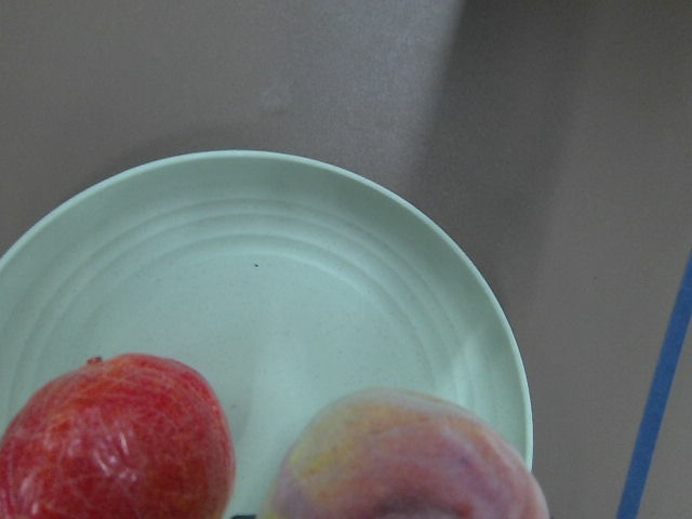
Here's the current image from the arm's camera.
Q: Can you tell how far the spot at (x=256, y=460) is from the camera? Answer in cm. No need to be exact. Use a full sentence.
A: The z-distance from the camera to the spot at (x=256, y=460) is 22 centimeters.
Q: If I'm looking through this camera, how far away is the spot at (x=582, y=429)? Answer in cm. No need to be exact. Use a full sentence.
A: The spot at (x=582, y=429) sits 24 centimeters from the camera.
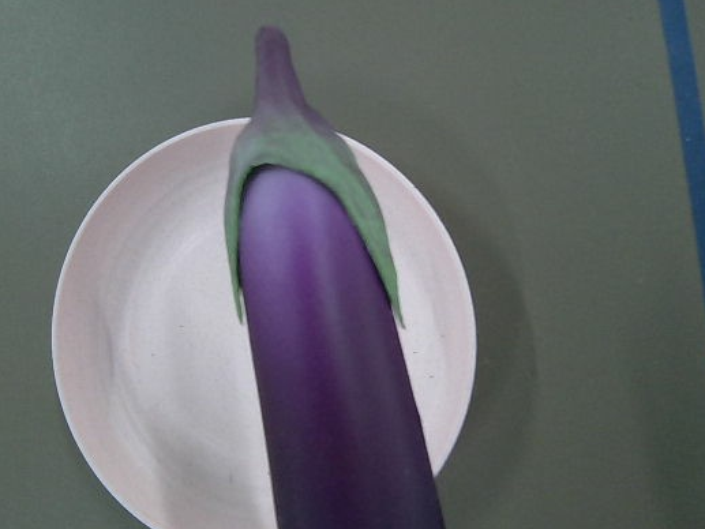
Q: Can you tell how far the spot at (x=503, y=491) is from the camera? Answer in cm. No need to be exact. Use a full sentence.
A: The z-distance from the camera to the spot at (x=503, y=491) is 29 centimeters.
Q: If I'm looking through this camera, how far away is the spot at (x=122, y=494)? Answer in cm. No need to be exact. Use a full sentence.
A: The spot at (x=122, y=494) sits 30 centimeters from the camera.
